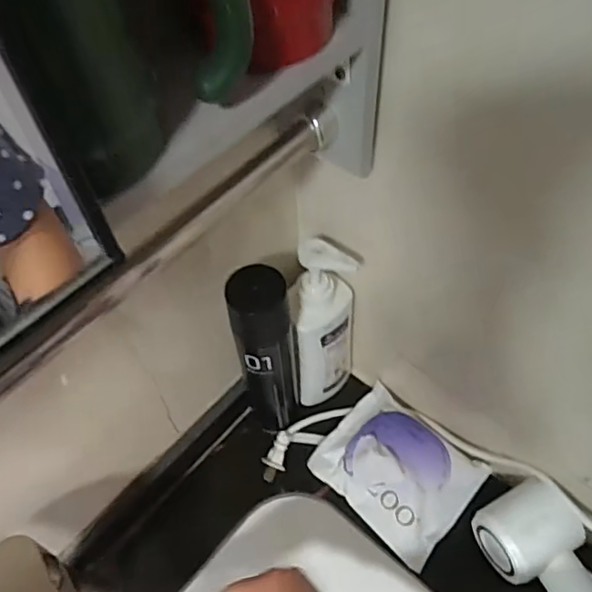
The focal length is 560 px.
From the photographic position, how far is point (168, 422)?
0.565m

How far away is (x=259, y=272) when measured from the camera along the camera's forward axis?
44.5cm

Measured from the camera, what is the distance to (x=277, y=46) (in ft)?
0.856

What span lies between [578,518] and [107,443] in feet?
1.463

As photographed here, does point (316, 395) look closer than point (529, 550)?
No

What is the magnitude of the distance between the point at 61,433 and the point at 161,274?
181 millimetres

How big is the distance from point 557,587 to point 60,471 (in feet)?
1.547

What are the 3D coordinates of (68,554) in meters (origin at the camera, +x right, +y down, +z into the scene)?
(-0.208, 0.236, 0.511)

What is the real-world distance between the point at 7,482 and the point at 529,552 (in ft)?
1.539

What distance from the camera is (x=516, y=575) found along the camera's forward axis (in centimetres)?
49.6

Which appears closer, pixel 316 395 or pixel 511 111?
pixel 511 111

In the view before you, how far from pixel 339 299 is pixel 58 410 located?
287 mm

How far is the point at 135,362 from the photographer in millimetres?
552

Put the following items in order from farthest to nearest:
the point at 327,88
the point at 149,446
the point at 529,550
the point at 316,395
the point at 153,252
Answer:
the point at 316,395 → the point at 149,446 → the point at 529,550 → the point at 327,88 → the point at 153,252

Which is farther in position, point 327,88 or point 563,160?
point 327,88

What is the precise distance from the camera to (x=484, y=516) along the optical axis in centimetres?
51.4

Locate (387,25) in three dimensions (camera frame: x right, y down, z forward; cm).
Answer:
(5.5, -16.2, 33.3)

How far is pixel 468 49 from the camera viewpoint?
1.033ft

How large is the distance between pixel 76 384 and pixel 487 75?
44.0 centimetres

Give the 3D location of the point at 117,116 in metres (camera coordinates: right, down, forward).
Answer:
(-0.068, -0.069, 0.214)

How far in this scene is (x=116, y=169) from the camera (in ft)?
0.722

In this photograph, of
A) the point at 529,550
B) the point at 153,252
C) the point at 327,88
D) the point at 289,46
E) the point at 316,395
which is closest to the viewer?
the point at 289,46

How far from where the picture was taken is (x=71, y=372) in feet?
1.743
